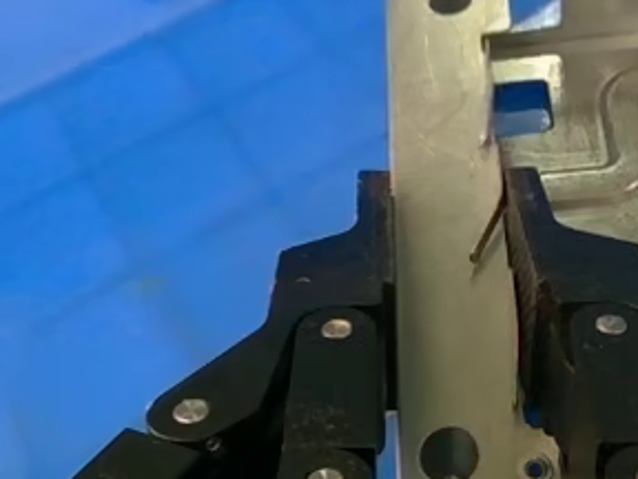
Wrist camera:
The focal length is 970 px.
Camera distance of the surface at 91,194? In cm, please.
31.0 cm
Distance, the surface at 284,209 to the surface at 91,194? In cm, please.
6.4 cm
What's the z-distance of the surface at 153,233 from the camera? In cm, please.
29.5 cm
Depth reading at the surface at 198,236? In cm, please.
29.1 cm
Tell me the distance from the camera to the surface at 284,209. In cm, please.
29.1 cm
